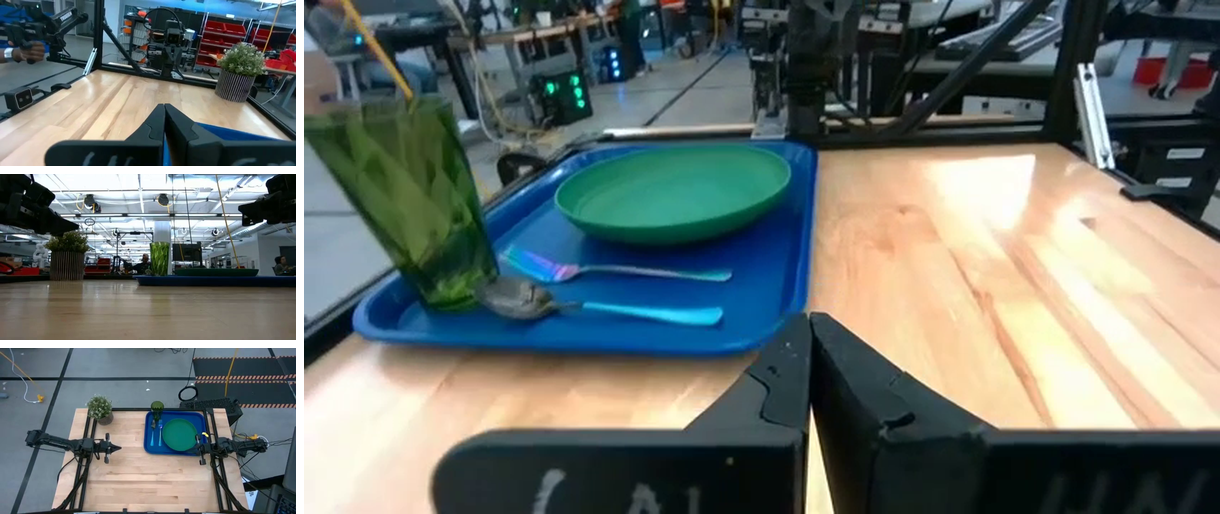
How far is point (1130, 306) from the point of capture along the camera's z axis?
1.100 ft

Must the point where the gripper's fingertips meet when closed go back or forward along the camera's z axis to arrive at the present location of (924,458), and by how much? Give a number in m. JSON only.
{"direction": "back", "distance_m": 0.064}

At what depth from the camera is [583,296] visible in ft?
1.295

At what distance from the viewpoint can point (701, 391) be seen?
0.949ft

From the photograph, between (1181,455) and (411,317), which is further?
(411,317)

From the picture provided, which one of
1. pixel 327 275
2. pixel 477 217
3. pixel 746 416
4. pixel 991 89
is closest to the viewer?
pixel 746 416

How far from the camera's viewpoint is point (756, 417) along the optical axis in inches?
2.43

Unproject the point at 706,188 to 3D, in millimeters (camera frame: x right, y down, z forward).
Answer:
(-73, -91, 570)

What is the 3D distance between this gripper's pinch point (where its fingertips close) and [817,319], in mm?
9

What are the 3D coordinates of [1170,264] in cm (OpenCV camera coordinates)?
(33.5, 0.2, 37.9)

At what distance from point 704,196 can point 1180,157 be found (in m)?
0.682

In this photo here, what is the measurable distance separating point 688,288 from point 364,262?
9.329 feet

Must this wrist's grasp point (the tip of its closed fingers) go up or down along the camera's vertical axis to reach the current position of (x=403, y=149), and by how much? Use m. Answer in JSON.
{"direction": "up", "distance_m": 0.097}

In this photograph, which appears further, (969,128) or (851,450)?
(969,128)

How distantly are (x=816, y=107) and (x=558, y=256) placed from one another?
1.368ft

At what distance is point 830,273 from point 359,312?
0.373 metres

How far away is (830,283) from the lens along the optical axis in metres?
0.389

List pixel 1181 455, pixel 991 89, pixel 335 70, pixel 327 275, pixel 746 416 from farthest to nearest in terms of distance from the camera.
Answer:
1. pixel 335 70
2. pixel 327 275
3. pixel 991 89
4. pixel 746 416
5. pixel 1181 455

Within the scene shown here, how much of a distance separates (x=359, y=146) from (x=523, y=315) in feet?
0.508

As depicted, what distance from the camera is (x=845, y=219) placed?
49.4cm

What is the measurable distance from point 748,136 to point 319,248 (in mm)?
3067

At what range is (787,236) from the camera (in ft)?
1.536

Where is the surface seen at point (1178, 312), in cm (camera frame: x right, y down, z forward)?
(29.3, 3.6, 32.5)

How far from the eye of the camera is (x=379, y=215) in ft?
1.088

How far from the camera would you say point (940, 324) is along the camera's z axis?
1.089 ft

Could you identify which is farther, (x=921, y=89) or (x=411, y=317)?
(x=921, y=89)

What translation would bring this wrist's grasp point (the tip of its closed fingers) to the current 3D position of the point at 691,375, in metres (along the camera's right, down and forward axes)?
(-0.059, 0.056, 0.193)
